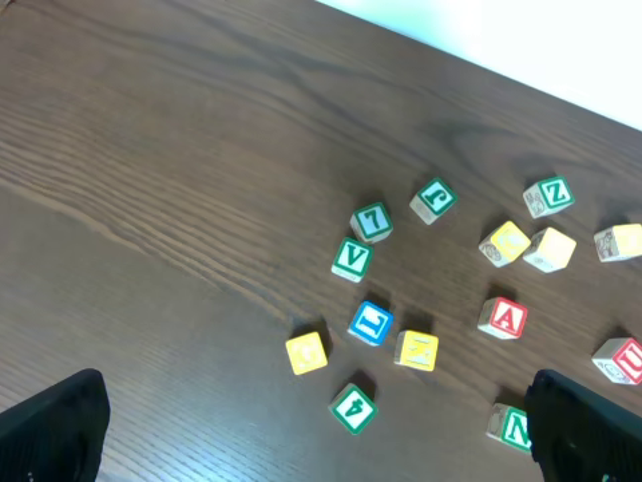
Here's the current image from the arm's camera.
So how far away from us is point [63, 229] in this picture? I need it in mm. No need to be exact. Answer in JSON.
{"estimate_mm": 429}

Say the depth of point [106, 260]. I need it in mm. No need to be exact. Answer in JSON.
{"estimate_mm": 423}

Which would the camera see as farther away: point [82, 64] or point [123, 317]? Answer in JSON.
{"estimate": "point [82, 64]"}

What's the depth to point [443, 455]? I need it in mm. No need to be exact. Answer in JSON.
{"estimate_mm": 392}

